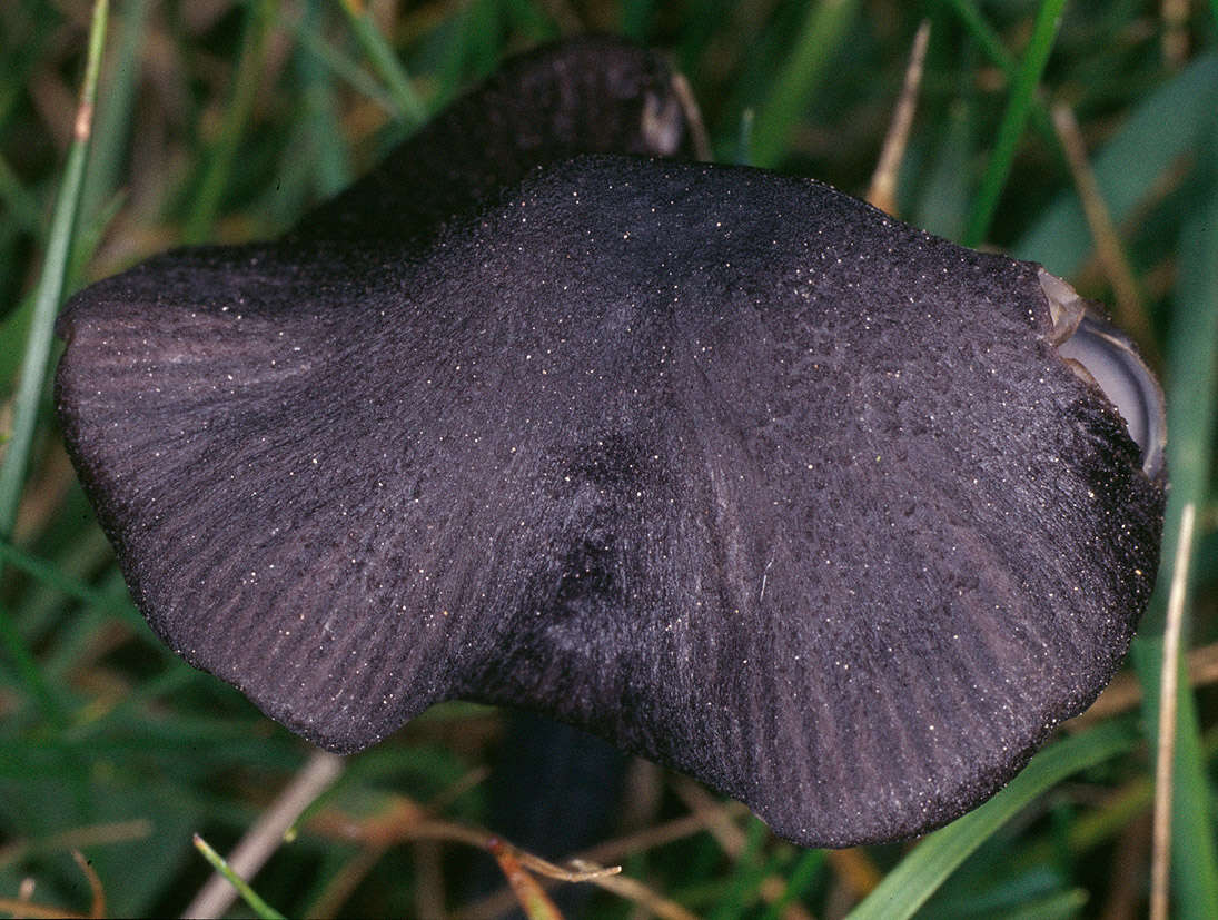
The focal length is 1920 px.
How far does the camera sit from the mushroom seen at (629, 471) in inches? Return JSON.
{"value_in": 2.7}
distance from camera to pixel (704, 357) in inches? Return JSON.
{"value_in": 2.7}
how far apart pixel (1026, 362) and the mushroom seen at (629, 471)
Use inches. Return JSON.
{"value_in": 0.6}
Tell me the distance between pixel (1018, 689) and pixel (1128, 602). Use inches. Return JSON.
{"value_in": 0.2}
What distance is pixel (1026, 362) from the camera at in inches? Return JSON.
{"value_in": 2.7}
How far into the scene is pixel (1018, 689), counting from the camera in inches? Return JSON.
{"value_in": 2.6}
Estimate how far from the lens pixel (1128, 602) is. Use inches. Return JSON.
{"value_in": 2.7}
